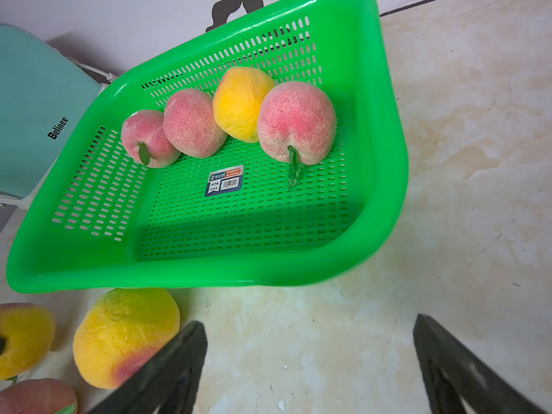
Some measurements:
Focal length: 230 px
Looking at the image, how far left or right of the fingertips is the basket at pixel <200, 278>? left 7.0 centimeters
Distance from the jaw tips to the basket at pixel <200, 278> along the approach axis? 4.8 centimeters
